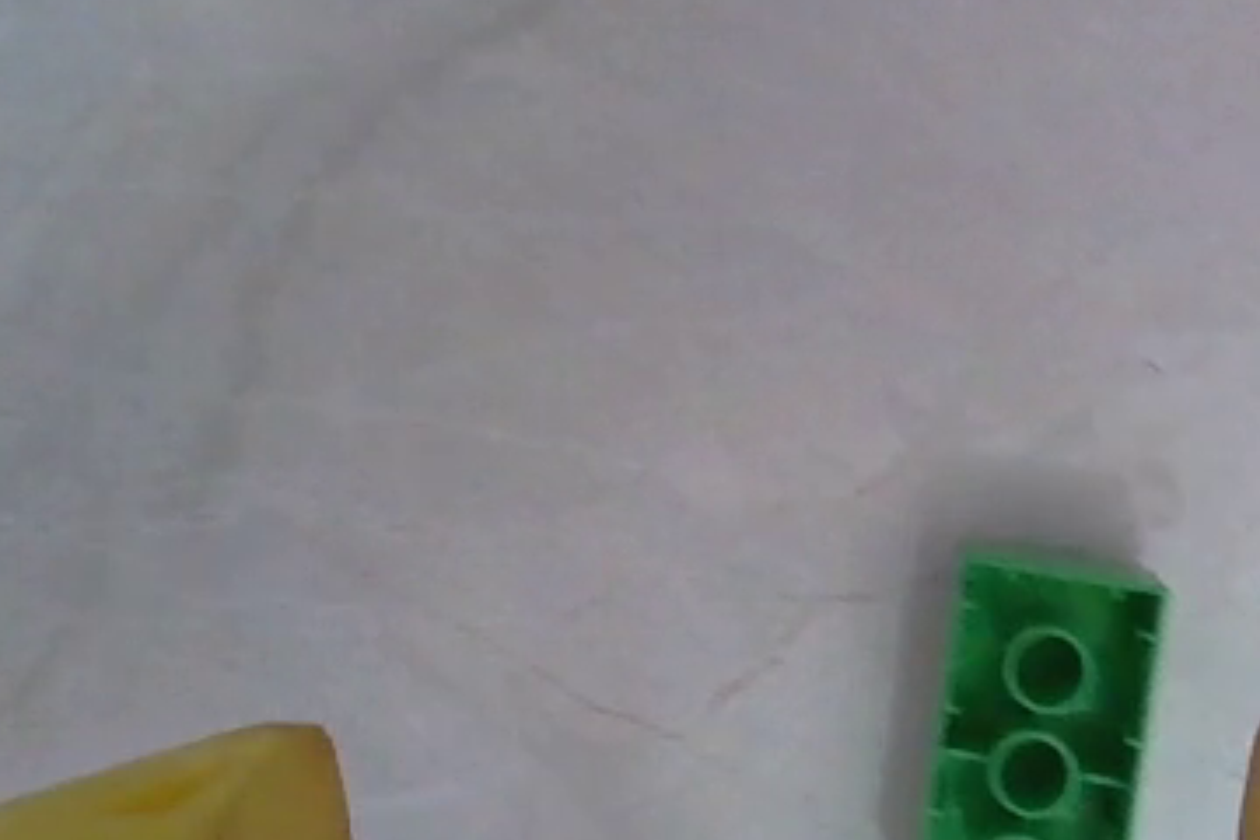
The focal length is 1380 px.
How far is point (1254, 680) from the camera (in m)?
0.224
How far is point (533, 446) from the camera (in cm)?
24.3
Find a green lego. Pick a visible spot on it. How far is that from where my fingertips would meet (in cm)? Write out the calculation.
Where the fingertips would meet: at (790, 798), depth ≈ 9.3 cm
Green lego: at (1051, 659), depth ≈ 21.2 cm
Forward = object depth − fingertip depth = 21.2 − 9.3 = 11.9 cm
Right of the fingertips ≈ 4.1 cm
Down from the fingertips ≈ 2.4 cm
Straight-line distance = √(forward² + right² + down²) = √(11.9² + 4.1² + 2.4²) = 12.8 cm
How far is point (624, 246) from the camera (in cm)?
24.3
